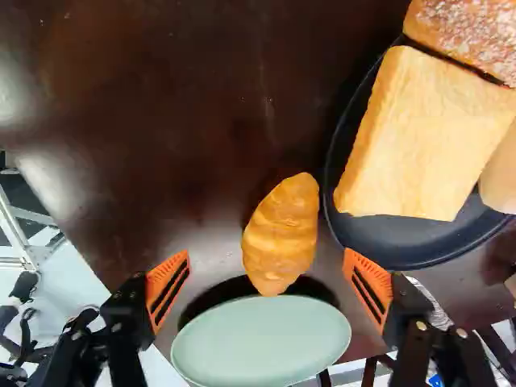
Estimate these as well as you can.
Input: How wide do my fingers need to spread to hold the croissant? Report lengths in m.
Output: 0.065 meters
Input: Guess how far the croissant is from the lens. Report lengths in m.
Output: 0.158 meters
